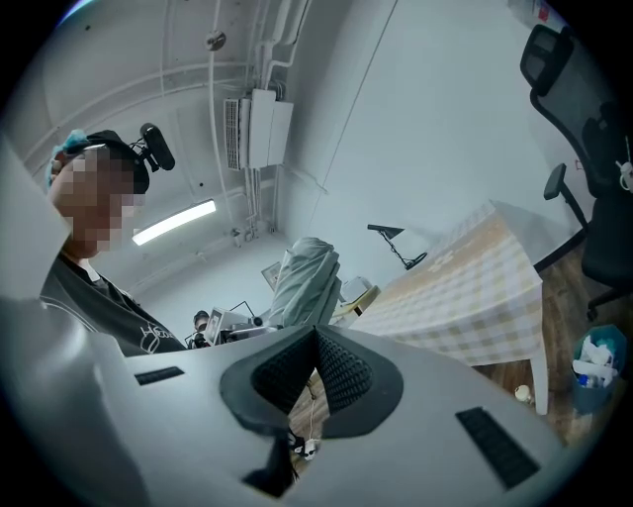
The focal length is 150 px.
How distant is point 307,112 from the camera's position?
144.7 cm

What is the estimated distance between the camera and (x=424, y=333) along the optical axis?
1.188 ft

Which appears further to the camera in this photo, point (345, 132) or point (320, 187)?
point (320, 187)

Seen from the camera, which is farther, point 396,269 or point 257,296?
point 257,296

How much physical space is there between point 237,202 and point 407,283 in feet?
9.145

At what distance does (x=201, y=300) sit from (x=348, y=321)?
284.2 centimetres

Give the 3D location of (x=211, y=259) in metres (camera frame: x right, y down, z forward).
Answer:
(-2.202, 0.177, 2.761)

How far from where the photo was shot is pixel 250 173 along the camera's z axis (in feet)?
6.748

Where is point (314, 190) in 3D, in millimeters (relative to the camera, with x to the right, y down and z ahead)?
(-33, -863, 2032)

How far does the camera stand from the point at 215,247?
2740mm

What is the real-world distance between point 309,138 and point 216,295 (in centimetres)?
301.6

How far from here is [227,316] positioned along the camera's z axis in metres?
0.225

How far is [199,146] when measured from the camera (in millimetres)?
1468

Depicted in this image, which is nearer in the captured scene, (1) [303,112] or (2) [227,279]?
(1) [303,112]

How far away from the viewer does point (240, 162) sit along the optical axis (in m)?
1.624

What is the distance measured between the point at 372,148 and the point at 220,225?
2.835 meters

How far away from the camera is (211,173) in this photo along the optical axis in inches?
74.13

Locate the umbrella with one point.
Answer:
(306,278)
